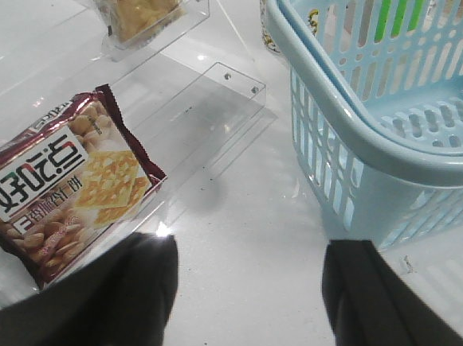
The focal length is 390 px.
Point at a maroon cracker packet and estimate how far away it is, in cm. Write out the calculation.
Pixel: (76, 174)
Endpoints: (27, 128), (103, 231)
Size in pixels = √((103 - 27)² + (231 - 128)²) = 128 px
Actual size ≈ 11.0 cm
Depth = focal length × actual size / size in pixels = 390 × 11.0 / 128 = 33.5 cm
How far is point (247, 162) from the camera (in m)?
0.45
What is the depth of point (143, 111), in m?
0.50
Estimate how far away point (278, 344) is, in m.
0.33
